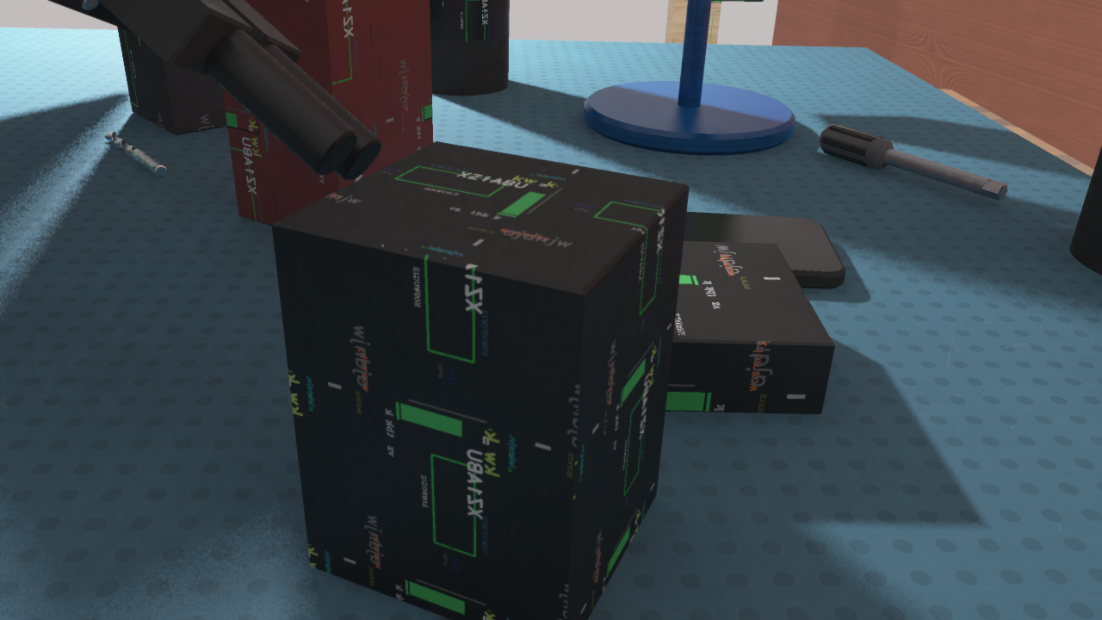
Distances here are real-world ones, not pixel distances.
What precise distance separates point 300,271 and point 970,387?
0.252 m

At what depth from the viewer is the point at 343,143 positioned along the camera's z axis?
236 millimetres

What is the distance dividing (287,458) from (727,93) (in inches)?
18.85

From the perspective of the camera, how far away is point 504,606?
0.218 metres

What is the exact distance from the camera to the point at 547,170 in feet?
0.773

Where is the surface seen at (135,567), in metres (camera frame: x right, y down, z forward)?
(-0.109, 0.068, 0.242)

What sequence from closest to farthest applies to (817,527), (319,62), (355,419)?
(355,419) < (817,527) < (319,62)

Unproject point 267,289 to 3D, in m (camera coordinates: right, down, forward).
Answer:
(-0.120, -0.009, 0.390)

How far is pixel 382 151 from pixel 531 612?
27.6 centimetres

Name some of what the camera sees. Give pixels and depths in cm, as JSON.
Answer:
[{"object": "screwdriver", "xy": [885, 156], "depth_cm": 55.2}]

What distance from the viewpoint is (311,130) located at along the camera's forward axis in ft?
0.767

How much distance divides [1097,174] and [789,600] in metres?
0.310

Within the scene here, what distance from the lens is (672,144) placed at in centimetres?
57.4

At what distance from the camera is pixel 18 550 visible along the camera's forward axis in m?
0.246

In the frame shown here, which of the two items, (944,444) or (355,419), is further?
(944,444)

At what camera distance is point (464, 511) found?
0.211 m

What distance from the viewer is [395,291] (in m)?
0.192

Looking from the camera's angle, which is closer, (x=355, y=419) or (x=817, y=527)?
(x=355, y=419)
